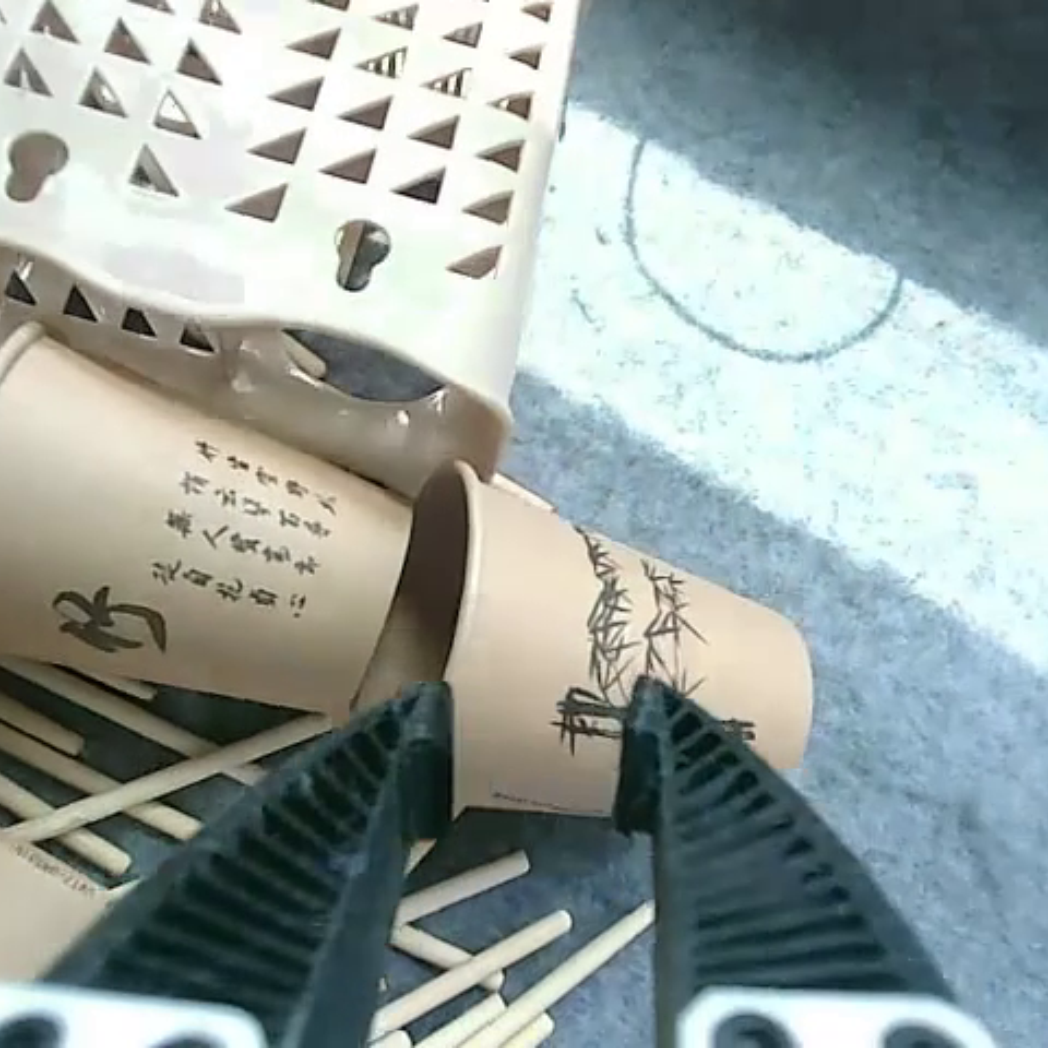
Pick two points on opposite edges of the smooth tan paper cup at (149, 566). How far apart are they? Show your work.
Actual size ≈ 5.5 cm
Edge pixels: (108, 671), (209, 419)
Size in pixels = sqrt((209 - 108)^2 + (671 - 419)^2) = 271 px
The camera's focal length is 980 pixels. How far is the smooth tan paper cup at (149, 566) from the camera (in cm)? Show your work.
Distance from the camera = focal length * actual size / size in pixels = 980 * 5.5 / 271 = 19.9 cm
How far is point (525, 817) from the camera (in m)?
0.251
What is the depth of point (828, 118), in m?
0.337
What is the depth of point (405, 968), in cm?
23.6
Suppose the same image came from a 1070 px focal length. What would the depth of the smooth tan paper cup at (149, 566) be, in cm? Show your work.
Distance from the camera = focal length * actual size / size in pixels = 1070 * 5.5 / 271 = 21.7 cm
